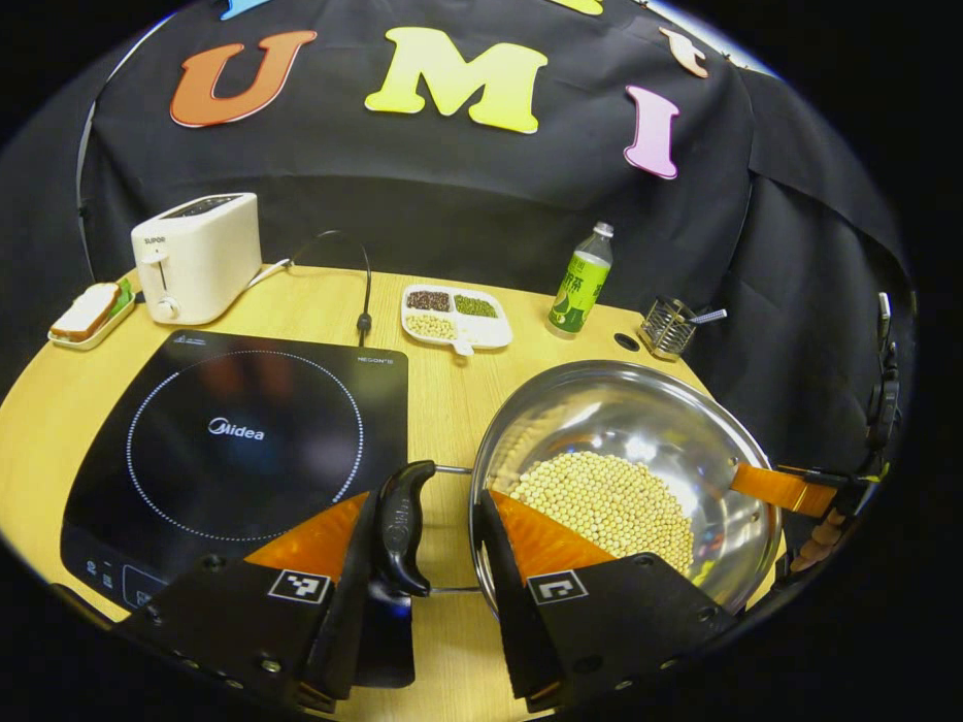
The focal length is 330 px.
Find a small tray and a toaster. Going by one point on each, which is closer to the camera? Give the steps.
Small tray: at (485, 331), depth ≈ 40.9 cm
Toaster: at (196, 243), depth ≈ 27.1 cm
Compare the depths: 27.1 < 40.9
Closer: toaster
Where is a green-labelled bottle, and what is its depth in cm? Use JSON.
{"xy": [590, 264], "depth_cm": 38.0}
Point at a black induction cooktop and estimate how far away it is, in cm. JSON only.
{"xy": [251, 434], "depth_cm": 20.1}
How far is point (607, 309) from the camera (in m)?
0.571
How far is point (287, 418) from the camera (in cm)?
22.2
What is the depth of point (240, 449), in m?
0.189
